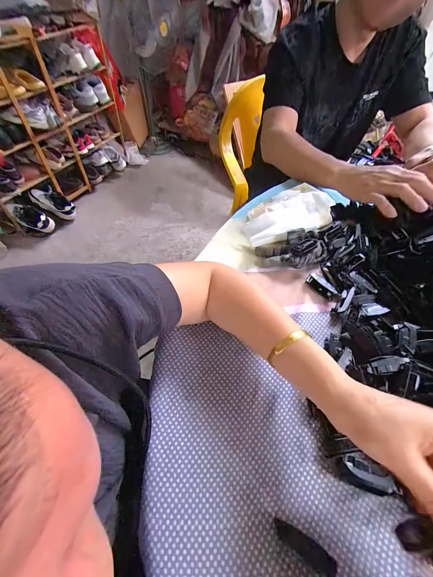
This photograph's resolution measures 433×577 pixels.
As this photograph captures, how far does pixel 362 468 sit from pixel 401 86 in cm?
103.0

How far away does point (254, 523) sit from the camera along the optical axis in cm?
24.1

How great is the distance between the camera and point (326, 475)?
0.26 m

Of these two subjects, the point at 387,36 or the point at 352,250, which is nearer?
the point at 352,250

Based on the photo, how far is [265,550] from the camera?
0.23 m

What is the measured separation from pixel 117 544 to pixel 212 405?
0.22 meters

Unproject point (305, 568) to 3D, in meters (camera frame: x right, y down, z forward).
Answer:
(0.078, 0.247, 0.223)

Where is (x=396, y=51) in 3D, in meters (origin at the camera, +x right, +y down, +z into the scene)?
(0.509, -0.671, 0.714)

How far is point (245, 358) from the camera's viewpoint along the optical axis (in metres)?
0.33

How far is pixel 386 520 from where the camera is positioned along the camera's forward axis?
0.798ft

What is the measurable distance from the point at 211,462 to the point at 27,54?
7.044ft

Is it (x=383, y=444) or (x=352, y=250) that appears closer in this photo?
(x=383, y=444)

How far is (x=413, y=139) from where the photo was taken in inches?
26.86

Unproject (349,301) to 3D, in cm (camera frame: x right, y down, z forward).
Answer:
(19.7, 1.9, 37.4)

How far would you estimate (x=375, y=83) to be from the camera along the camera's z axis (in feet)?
2.54

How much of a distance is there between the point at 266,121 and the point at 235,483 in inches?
30.38

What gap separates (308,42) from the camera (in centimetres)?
72.0

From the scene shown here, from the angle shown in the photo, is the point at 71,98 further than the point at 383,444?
Yes

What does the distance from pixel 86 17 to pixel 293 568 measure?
299.4 centimetres

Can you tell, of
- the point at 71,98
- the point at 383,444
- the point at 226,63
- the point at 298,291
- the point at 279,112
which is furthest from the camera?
the point at 226,63

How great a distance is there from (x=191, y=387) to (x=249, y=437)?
0.282ft

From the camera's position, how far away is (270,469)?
265 mm

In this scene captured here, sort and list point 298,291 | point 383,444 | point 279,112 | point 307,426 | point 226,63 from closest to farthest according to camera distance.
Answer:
point 383,444
point 307,426
point 298,291
point 279,112
point 226,63
